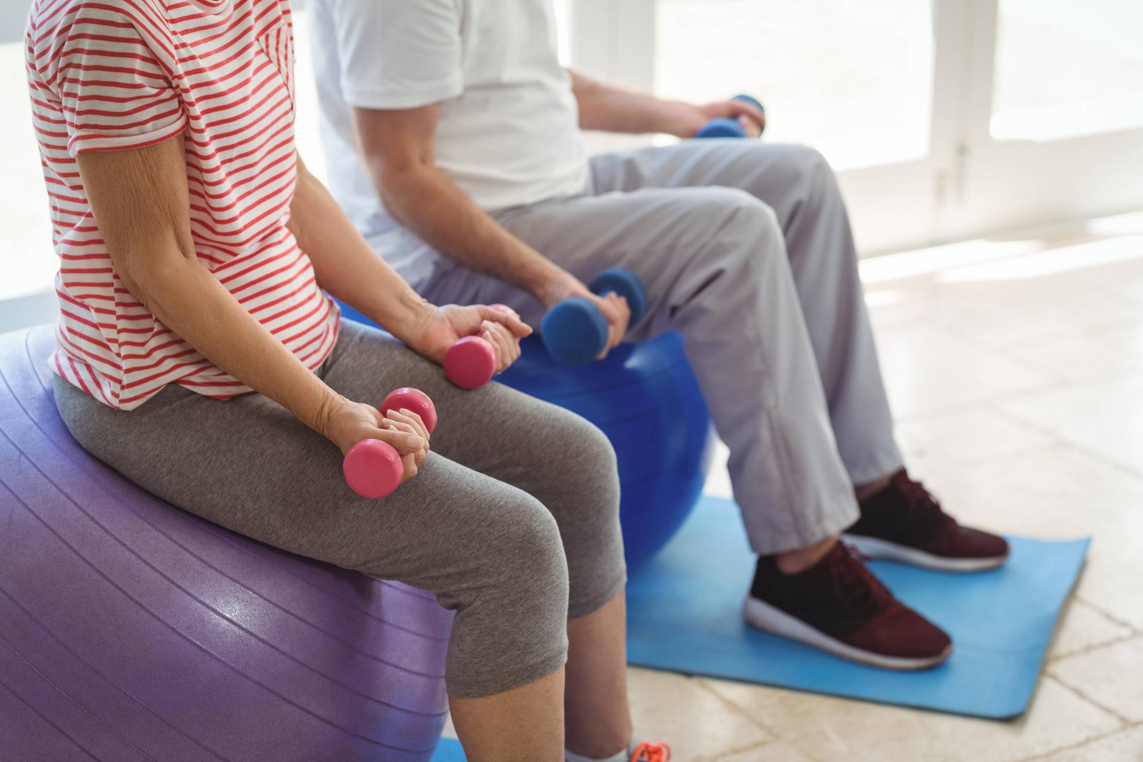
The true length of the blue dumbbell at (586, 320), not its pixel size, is 0.16 m.
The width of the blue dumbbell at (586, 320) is 0.09 m.
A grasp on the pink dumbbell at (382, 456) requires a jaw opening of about 0.06 m.
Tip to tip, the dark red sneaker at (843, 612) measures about 0.32 m.
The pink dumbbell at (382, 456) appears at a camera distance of 2.13 m.
